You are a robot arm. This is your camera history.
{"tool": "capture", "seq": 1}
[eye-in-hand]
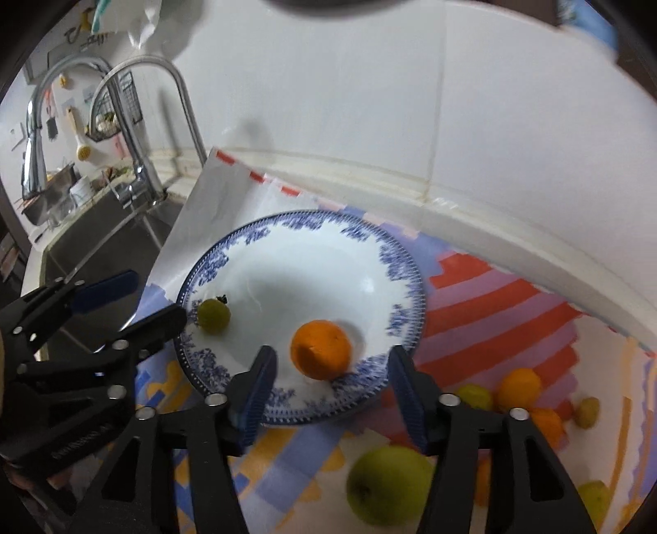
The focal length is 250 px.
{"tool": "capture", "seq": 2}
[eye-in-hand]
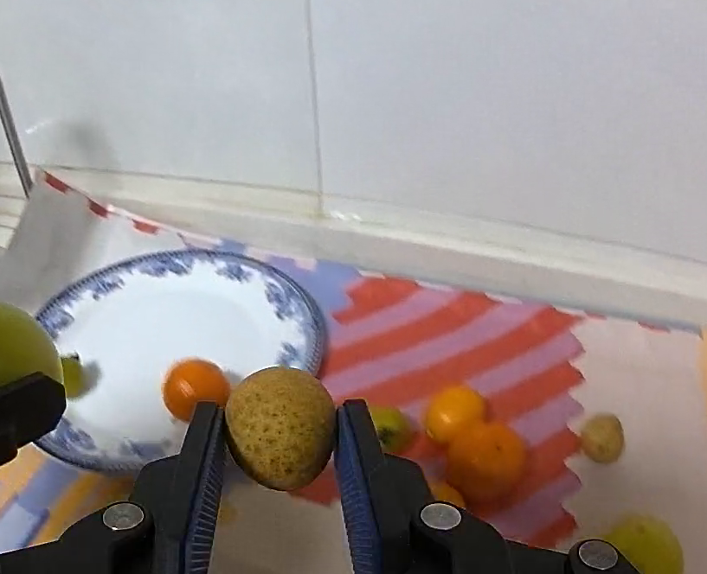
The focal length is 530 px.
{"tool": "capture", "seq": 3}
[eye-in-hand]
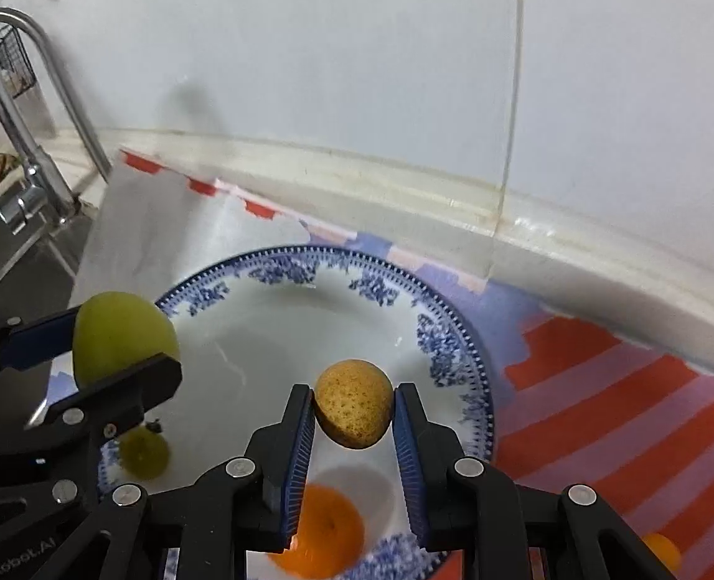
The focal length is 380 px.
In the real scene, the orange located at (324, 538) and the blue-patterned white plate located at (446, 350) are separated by 11.0 cm, point to point.
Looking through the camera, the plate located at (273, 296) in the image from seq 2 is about 39.2 cm away.
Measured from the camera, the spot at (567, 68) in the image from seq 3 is 12.2 cm away.
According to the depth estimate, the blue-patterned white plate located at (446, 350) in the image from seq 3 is 19.1 cm from the camera.
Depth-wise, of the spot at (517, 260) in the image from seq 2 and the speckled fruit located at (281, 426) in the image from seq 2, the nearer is the speckled fruit located at (281, 426) in the image from seq 2.
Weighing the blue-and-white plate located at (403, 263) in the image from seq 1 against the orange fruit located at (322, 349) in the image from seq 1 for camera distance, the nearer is the orange fruit.
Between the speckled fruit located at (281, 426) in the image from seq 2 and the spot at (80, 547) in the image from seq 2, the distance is 5.4 cm.
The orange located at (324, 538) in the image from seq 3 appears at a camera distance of 11.9 cm.
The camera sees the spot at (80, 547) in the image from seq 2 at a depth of 6.1 cm.
